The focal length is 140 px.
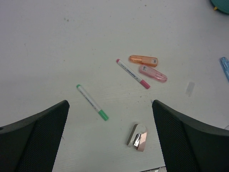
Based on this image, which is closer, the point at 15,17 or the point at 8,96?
the point at 8,96

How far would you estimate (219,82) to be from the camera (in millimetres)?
425

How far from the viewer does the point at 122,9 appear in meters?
0.46

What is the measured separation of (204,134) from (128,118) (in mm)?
319

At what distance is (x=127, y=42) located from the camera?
429 mm

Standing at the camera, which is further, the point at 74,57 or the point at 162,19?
the point at 162,19

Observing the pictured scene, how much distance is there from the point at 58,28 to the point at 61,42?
4.8 centimetres

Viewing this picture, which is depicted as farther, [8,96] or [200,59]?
[200,59]

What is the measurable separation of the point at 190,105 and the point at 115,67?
0.24 metres

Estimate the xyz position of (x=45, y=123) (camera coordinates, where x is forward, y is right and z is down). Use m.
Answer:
(0.103, -0.053, 0.027)

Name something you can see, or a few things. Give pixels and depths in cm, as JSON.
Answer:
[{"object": "green pen", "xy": [92, 102], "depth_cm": 37.1}, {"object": "orange highlighter", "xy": [143, 60], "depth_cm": 40.6}, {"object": "stapler", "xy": [138, 137], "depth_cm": 34.6}, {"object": "pink highlighter", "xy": [153, 73], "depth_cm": 39.9}, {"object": "pink-tipped pen", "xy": [133, 73], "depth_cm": 39.9}]

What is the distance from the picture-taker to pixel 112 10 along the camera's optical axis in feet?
1.48

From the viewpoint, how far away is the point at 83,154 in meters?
0.35

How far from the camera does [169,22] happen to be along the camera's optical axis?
0.46 m

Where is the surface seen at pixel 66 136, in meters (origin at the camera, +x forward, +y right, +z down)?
(0.352, -0.127, 0.125)

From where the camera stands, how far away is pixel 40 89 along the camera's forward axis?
0.37 meters

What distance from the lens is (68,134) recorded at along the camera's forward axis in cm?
35.4

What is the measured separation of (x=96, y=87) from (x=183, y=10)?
0.40 meters
